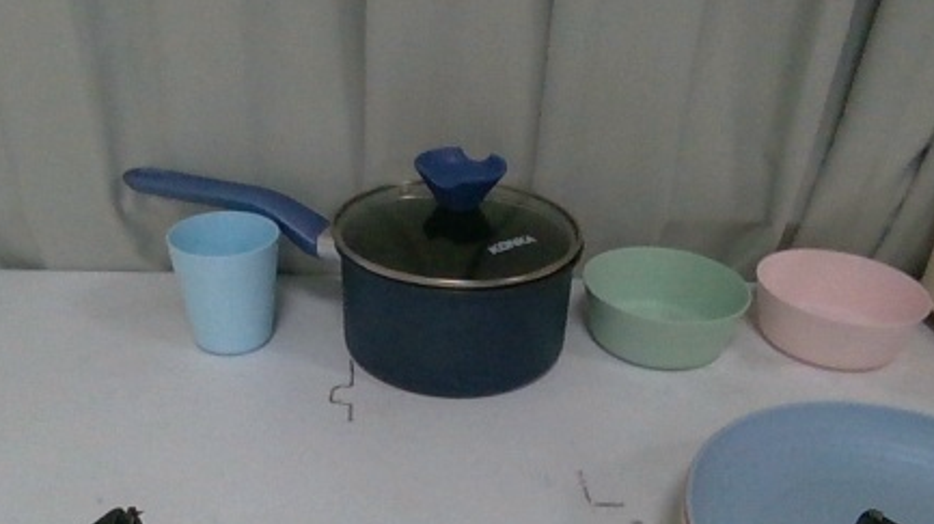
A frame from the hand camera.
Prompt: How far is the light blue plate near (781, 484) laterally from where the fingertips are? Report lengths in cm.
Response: Right by 20.4cm

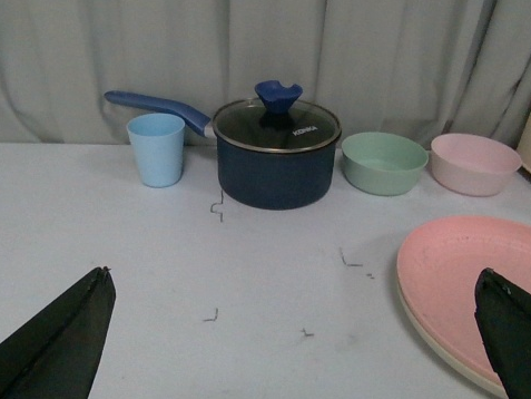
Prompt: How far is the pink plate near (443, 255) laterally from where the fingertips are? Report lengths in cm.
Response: Right by 20.6cm

